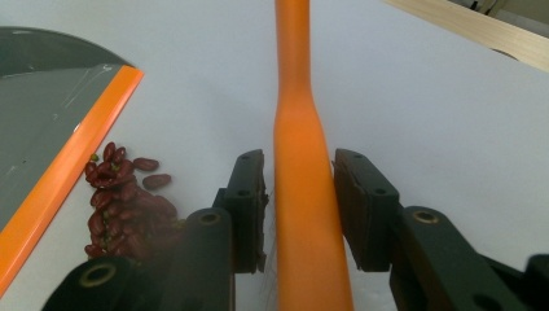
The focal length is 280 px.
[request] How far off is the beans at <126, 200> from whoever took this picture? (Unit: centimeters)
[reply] 15.6 centimeters.
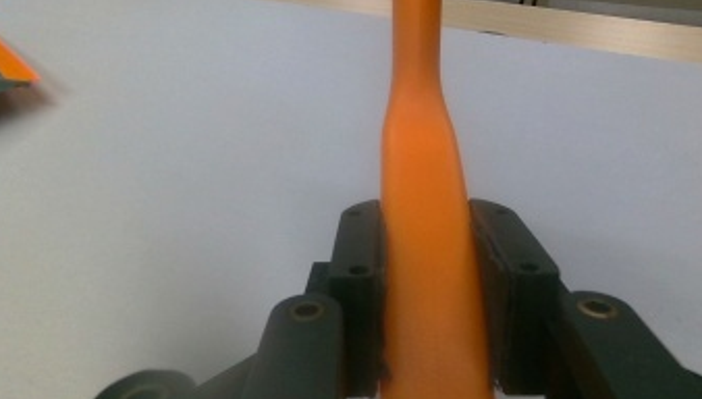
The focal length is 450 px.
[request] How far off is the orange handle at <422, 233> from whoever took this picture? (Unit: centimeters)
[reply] 9.7 centimeters.
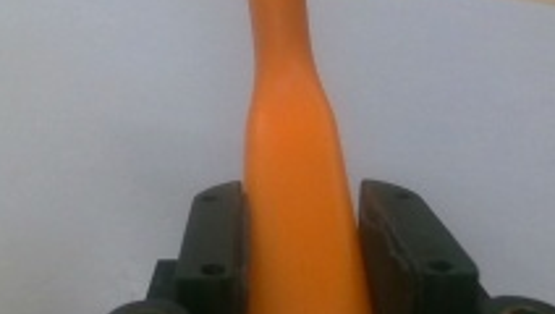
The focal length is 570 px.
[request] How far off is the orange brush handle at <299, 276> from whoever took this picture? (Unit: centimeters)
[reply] 9.0 centimeters.
